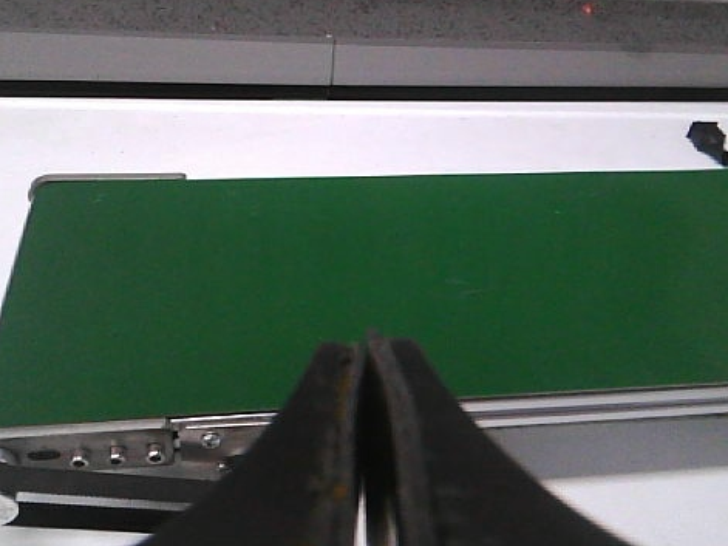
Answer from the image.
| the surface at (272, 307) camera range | 14.0 inches |
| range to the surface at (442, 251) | 15.3 inches |
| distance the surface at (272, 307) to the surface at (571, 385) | 5.4 inches |
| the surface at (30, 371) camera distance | 12.5 inches |
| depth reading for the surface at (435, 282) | 14.8 inches |
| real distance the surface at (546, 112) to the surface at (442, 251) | 10.8 inches |
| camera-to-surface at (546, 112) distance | 24.1 inches |
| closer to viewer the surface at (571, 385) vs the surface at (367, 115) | the surface at (571, 385) |
